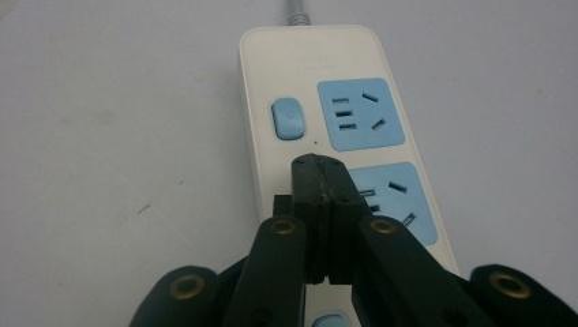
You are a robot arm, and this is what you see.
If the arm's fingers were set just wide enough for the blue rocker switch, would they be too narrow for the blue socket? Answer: yes
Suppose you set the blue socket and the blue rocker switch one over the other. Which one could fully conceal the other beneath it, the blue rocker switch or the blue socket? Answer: the blue socket
